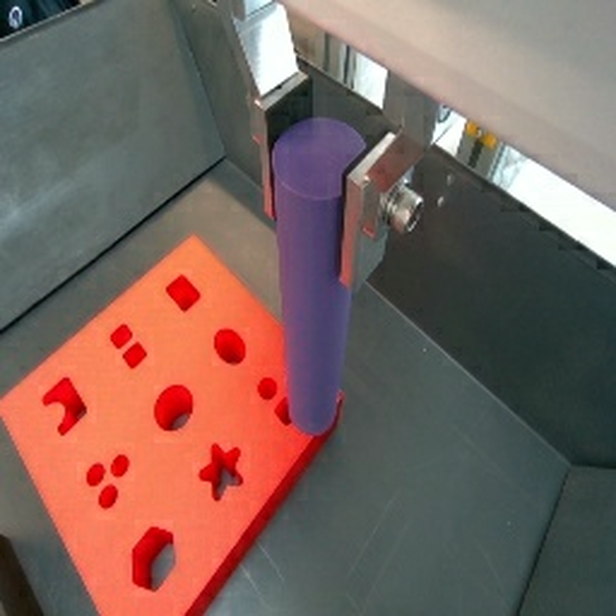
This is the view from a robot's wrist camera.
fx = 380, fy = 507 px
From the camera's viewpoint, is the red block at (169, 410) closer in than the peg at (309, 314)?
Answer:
no
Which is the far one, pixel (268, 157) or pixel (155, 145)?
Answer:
pixel (155, 145)
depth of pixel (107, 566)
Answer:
approximately 0.281 m
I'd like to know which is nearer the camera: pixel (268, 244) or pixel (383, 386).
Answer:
pixel (383, 386)
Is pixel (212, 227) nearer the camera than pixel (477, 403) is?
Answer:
no
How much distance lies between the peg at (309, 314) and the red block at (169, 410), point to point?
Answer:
approximately 0.256 m
